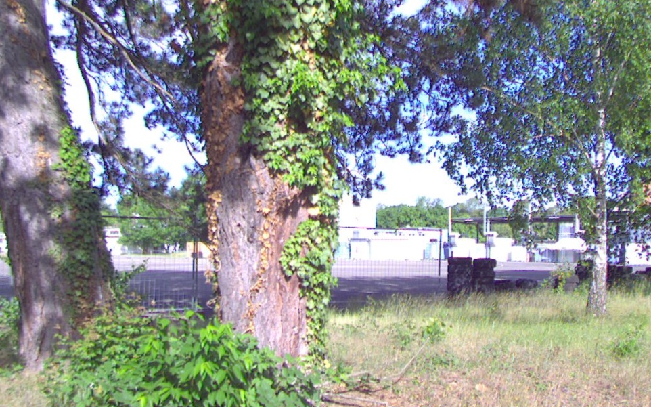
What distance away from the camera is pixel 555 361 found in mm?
6967

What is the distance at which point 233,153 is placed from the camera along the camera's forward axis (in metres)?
4.82

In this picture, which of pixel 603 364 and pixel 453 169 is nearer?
pixel 603 364

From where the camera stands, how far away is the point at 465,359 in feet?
22.1

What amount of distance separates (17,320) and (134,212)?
5.89 metres

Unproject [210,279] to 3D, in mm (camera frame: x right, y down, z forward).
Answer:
(-850, 544, 4939)

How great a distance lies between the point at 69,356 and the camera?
4558 mm

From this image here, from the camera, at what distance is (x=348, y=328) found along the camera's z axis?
8.87m

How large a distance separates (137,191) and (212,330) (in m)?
7.47

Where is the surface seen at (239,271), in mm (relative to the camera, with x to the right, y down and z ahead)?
(-595, 460, 4638)

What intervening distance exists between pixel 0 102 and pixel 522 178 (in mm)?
10825

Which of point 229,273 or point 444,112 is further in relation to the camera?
point 444,112

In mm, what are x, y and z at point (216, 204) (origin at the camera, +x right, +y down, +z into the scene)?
(-780, 8, 4795)

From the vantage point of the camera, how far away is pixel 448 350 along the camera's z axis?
7.23m

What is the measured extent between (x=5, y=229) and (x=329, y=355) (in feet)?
10.5

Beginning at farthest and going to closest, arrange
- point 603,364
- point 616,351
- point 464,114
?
point 464,114 > point 616,351 > point 603,364

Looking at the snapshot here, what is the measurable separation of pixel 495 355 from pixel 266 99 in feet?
13.7

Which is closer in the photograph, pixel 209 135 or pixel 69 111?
pixel 209 135

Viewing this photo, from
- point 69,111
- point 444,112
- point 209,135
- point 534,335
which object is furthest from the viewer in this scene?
point 444,112

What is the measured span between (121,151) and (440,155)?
6.00 metres

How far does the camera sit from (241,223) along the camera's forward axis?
462 cm

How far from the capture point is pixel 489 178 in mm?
13792

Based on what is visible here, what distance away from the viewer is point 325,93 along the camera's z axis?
15.5 feet
